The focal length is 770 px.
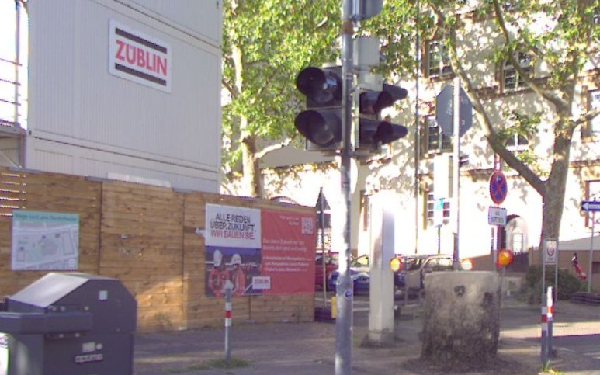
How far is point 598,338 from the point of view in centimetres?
1402

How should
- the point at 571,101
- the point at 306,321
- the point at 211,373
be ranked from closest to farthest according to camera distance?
1. the point at 211,373
2. the point at 306,321
3. the point at 571,101

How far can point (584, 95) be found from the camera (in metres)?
28.4

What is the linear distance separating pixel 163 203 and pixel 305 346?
390 centimetres

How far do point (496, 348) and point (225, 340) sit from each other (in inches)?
174

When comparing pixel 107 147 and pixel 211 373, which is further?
pixel 107 147

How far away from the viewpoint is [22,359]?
4548mm

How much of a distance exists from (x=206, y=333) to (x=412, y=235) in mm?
21327

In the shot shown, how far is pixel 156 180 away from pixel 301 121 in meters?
9.23

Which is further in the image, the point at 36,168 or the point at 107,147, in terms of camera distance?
the point at 107,147

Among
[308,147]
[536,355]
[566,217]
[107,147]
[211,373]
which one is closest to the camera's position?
[308,147]

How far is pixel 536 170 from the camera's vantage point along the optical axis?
29456mm

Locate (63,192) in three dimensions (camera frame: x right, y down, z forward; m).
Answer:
(-3.63, 0.09, 11.85)

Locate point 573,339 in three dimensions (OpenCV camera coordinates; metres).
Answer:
(4.99, 2.67, 13.84)

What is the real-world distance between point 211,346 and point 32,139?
471cm

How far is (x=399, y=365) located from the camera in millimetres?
9818

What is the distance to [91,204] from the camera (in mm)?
12280

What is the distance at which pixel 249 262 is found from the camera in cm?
1562

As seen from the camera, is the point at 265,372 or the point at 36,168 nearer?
the point at 265,372

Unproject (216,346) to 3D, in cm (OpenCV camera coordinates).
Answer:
(-123, 224, 1113)

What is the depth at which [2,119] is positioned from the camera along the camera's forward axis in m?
12.4

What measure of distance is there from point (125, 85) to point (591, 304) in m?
14.2

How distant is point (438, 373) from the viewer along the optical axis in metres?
9.24
